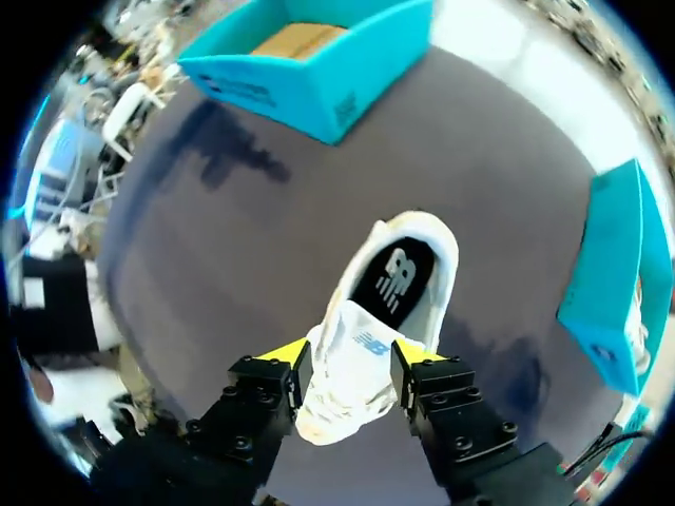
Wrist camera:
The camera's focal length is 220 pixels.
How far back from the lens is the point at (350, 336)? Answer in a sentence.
It's roughly 15.3cm from the lens.
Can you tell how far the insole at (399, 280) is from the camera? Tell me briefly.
Somewhere near 21.0cm.
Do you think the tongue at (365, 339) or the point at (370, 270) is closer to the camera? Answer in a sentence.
The closer one is the tongue at (365, 339).
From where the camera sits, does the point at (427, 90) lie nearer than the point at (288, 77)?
no
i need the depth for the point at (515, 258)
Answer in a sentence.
It's 23.5cm away.
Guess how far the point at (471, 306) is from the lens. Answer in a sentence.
That's 23.9cm.
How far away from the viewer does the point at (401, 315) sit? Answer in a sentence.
I'd say 21.0cm.
